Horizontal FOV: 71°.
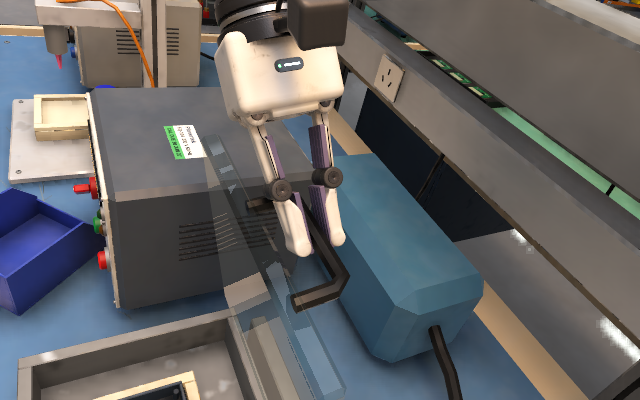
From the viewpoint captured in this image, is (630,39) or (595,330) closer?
(630,39)

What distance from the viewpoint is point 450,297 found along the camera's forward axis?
1.722ft

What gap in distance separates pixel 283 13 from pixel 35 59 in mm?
978

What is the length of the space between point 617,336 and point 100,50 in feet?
7.136

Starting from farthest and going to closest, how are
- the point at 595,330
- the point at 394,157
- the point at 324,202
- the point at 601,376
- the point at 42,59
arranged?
the point at 595,330 > the point at 601,376 > the point at 394,157 > the point at 42,59 > the point at 324,202

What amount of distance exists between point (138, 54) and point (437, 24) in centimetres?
59.8

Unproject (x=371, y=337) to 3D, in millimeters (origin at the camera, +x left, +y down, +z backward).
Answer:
(-65, 173, -562)

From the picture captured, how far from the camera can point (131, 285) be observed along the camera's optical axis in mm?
521

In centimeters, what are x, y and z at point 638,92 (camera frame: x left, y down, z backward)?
(-37.2, -12.5, -52.1)

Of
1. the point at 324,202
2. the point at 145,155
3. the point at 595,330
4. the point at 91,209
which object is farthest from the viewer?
the point at 595,330

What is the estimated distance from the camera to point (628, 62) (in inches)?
20.72

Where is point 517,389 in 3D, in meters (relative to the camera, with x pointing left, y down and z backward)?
(-0.264, 0.253, -0.596)

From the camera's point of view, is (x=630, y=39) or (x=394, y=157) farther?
(x=394, y=157)

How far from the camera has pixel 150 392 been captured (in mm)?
425

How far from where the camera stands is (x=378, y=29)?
2.885ft

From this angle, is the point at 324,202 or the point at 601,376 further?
the point at 601,376

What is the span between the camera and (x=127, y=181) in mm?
454

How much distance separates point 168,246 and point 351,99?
9.181 feet

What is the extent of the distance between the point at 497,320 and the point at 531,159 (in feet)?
0.855

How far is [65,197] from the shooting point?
69.5 centimetres

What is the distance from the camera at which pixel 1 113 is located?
2.707 ft

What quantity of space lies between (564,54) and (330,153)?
18.03 inches

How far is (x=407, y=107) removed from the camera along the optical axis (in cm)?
76.9
